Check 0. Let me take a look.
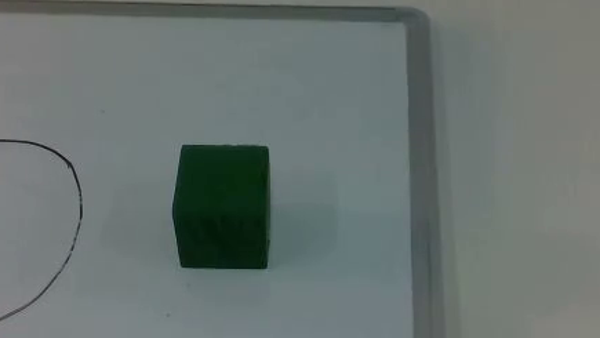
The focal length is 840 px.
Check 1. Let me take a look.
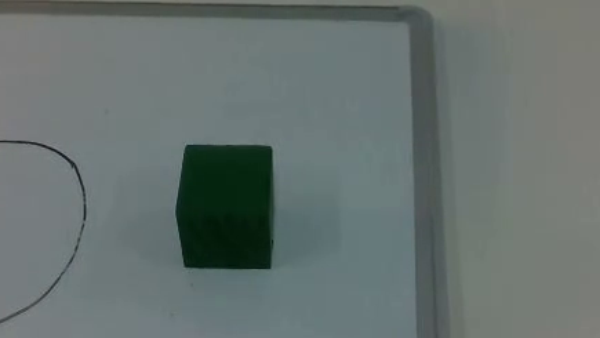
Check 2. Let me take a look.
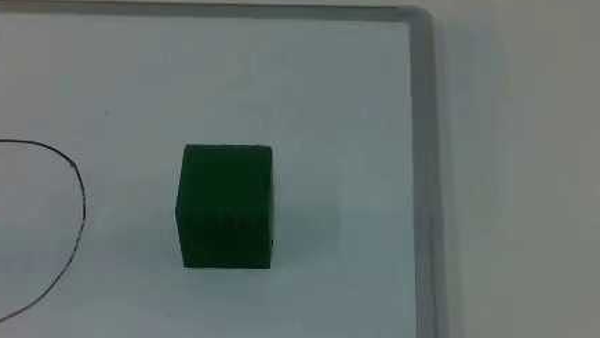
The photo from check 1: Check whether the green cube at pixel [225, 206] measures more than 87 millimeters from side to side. No
